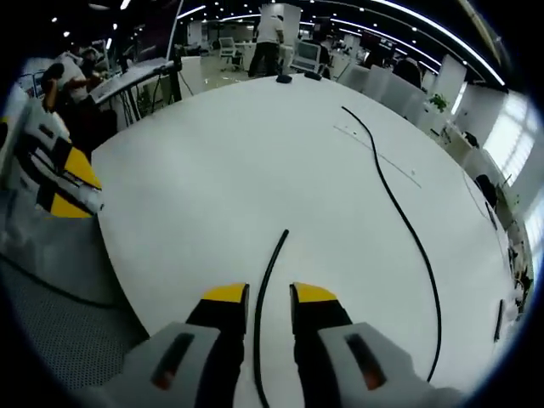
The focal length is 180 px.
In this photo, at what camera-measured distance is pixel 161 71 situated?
33.1cm

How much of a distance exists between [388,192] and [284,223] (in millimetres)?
232

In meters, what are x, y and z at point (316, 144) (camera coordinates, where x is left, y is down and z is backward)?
(-0.099, -0.137, -0.371)

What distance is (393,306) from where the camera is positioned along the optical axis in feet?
0.596

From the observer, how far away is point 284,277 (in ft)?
0.673

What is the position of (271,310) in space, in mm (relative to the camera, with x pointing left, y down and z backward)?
(0, 119, -180)

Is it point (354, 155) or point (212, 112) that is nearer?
point (354, 155)

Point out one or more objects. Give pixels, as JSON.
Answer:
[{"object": "cable", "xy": [270, 267]}]

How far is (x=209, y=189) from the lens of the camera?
0.889ft

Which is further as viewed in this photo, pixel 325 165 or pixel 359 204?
pixel 325 165

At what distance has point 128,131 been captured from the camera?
369 mm

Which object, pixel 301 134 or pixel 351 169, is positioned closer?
pixel 351 169

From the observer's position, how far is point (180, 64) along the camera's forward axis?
17.55 inches

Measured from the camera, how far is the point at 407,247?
0.239 m

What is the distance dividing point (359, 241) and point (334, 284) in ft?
0.256

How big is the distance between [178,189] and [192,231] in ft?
0.281

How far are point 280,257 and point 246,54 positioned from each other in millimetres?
4858

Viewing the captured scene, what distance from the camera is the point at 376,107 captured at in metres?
0.650
